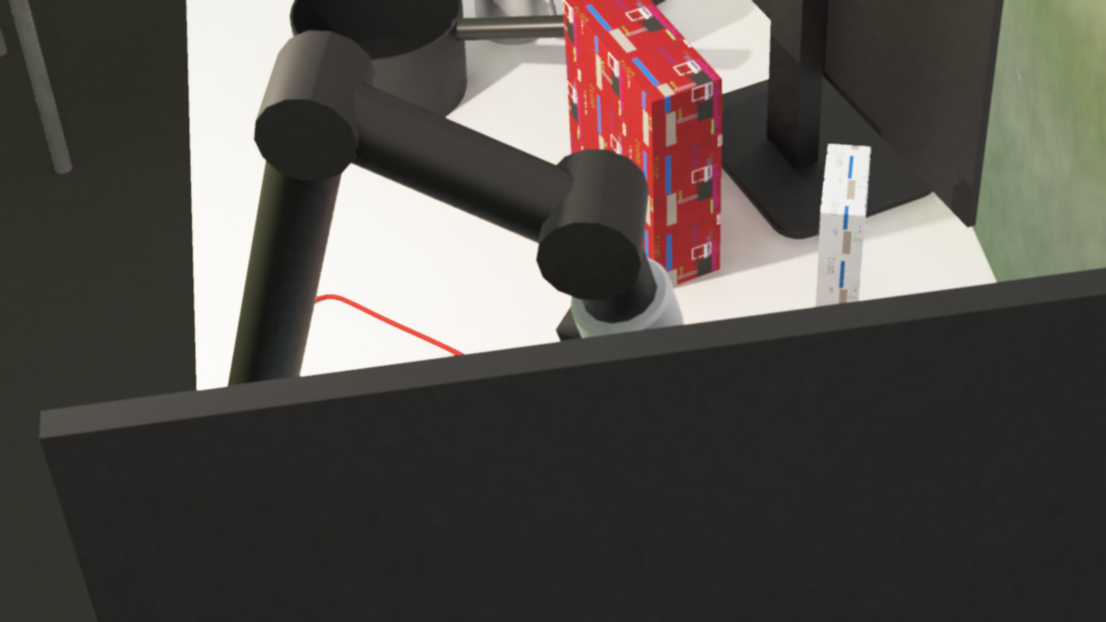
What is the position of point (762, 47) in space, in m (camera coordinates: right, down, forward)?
(0.213, -0.268, 2.097)

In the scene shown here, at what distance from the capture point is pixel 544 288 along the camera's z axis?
1.85 meters

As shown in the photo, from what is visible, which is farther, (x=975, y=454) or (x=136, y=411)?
(x=975, y=454)

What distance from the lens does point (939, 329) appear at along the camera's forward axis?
110.2cm

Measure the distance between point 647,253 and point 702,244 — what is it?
0.05m

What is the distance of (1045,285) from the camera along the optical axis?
110.9 cm

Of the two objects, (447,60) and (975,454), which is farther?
(447,60)

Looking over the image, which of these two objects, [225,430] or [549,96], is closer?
[225,430]

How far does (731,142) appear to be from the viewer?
197.2 cm

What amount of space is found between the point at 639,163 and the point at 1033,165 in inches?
25.71

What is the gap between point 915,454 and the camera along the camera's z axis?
1.17 metres

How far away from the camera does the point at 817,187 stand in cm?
191.8

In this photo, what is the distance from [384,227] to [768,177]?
362mm

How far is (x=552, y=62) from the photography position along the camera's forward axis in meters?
2.10

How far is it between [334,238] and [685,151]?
0.36 m

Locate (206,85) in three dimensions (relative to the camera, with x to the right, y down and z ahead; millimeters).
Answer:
(-352, -229, 2094)

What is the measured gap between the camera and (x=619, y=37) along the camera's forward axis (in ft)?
5.77

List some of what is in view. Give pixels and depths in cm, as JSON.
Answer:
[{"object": "box", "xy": [651, 122], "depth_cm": 170.7}]
